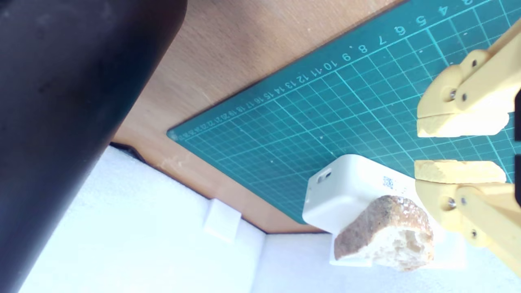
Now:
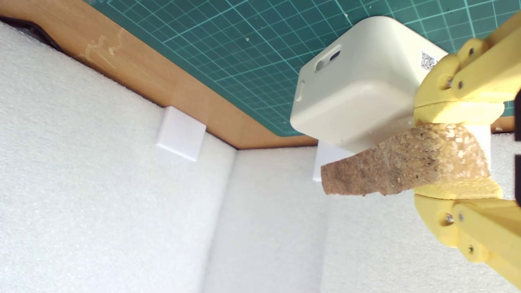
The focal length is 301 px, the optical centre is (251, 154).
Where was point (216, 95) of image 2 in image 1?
[250, 191]
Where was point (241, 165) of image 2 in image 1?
[269, 246]
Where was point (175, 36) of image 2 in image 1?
[225, 158]
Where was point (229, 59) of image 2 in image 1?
[260, 171]
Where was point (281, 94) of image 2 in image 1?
[297, 193]
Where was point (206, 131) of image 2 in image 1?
[241, 217]
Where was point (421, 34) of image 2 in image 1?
[382, 164]
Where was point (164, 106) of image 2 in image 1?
[210, 198]
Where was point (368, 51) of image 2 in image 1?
[345, 177]
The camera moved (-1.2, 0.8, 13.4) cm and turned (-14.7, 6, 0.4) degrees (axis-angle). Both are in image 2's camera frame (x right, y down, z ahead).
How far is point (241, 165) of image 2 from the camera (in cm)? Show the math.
Same point in image 1: (269, 246)
Lens distortion: small
Corrected for the turn = (269, 246) rotated by (14.7, -6, -0.4) degrees = (238, 166)
Disparity in x = 238 - 241 = -3 px, too small to triangulate
Depth ≈ 57.8 cm
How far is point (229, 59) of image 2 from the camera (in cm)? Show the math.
Same point in image 1: (260, 171)
Lens distortion: small
Corrected for the turn = (260, 171) rotated by (14.7, -6, -0.4) degrees = (228, 93)
Disparity in y = 93 - 59 = 34 px
Pixels from centre = 93 - 154 = -61 px
Depth = (focal length × move down - pixels from centre × move ahead) / disparity = (301 × 0.8 - (-61) × 13.4) / 34 = (240.8 - (-817.4)) / 34 = 1058.2 / 34 = 31.1 cm
